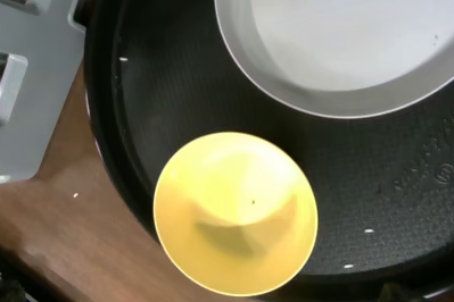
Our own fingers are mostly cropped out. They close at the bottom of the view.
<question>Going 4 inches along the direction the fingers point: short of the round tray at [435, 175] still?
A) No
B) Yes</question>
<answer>B) Yes</answer>
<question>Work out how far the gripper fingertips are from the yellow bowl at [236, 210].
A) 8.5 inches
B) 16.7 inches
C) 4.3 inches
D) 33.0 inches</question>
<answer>A) 8.5 inches</answer>
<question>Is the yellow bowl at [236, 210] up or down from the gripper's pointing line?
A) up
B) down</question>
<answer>B) down</answer>
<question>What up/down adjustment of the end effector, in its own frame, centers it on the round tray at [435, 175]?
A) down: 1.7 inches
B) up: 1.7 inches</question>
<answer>A) down: 1.7 inches</answer>
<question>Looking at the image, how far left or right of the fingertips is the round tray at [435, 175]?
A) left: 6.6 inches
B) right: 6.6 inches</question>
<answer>B) right: 6.6 inches</answer>
